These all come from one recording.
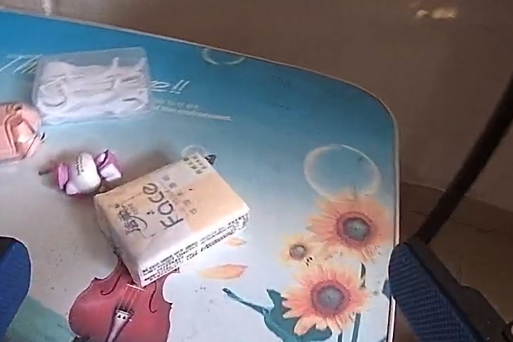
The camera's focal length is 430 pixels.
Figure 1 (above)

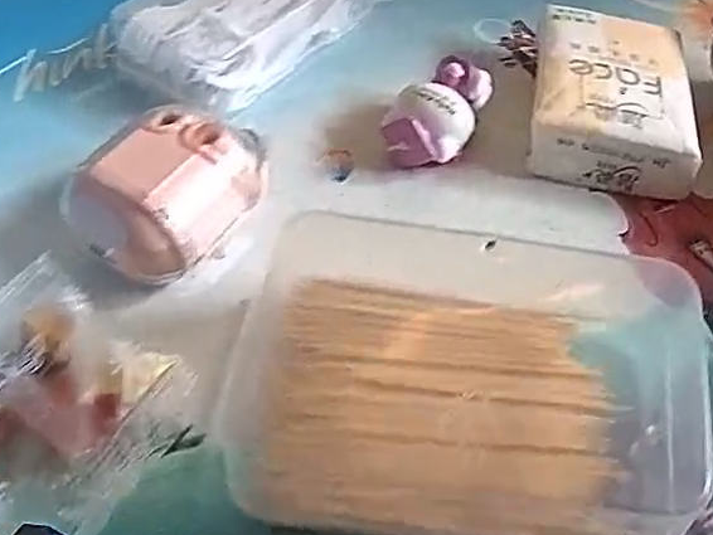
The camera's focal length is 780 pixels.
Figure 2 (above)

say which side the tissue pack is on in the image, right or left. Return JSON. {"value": "right"}
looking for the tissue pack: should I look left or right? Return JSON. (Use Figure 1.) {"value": "left"}
